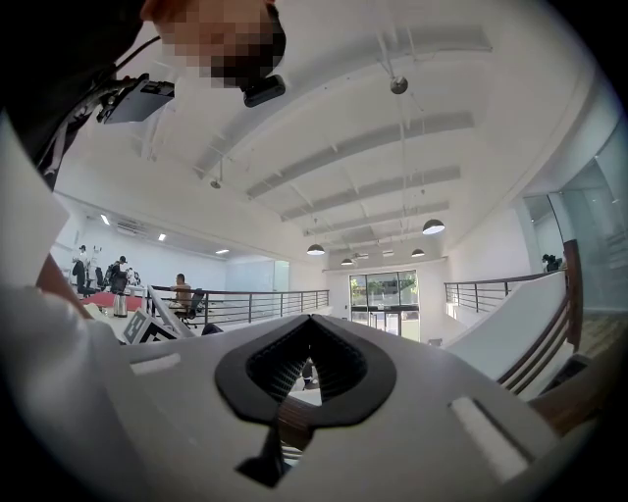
### Is the point at (224,121) farther from the camera than the point at (425,175)? Yes or no?
no

### Camera distance of the point at (343,126)? Answer in a sentence.
The photo places the point at (343,126) at a depth of 6.0 feet.

### Which has more distance from the camera: the point at (285,204) or the point at (351,298)? Answer in a sentence.
Out of the point at (351,298) and the point at (285,204), the one further from the camera is the point at (351,298).

### i need the depth for the point at (309,240)
Answer in a sentence.
The point at (309,240) has a depth from the camera of 18.7 feet.

### depth from camera for the point at (262,122)
Answer in a sentence.
The photo places the point at (262,122) at a depth of 4.9 feet.

### Please compute the straight-line distance between the point at (262,122) and the point at (285,204). Answer in a sentence.
The segment joining the point at (262,122) and the point at (285,204) has a length of 8.0 feet.

